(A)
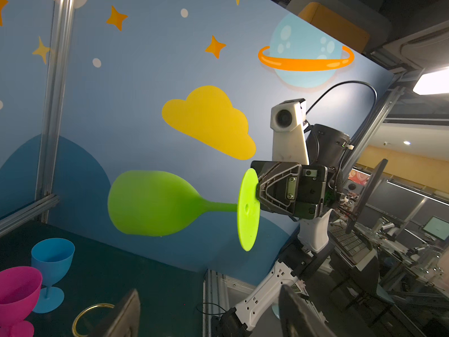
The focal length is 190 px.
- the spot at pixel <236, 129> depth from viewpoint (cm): 70.0
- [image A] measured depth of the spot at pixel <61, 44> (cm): 54.9
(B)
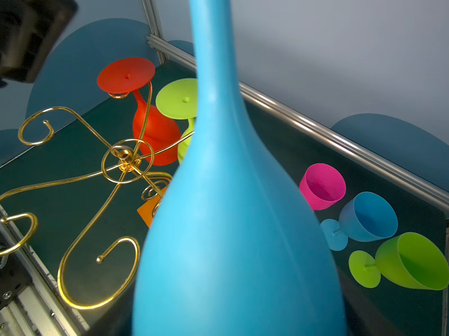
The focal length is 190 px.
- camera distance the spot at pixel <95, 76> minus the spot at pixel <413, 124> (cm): 27.3
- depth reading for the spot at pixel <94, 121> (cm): 68.3
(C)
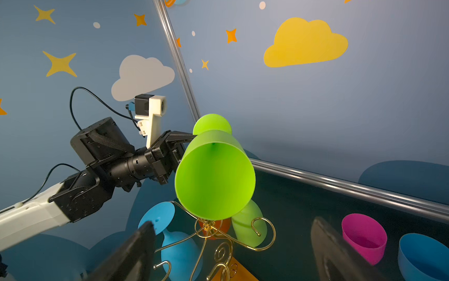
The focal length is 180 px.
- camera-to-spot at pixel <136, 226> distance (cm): 87.7
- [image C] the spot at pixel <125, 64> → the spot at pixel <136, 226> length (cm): 69.7
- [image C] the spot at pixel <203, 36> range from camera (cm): 73.4
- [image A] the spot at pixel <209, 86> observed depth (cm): 65.3
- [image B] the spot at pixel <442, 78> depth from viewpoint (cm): 34.3
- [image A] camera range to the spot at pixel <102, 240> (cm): 74.8
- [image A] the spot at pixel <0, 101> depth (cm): 43.8
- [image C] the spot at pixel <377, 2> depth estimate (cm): 37.9
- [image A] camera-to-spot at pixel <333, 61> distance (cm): 68.7
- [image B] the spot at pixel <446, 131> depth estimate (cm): 40.0
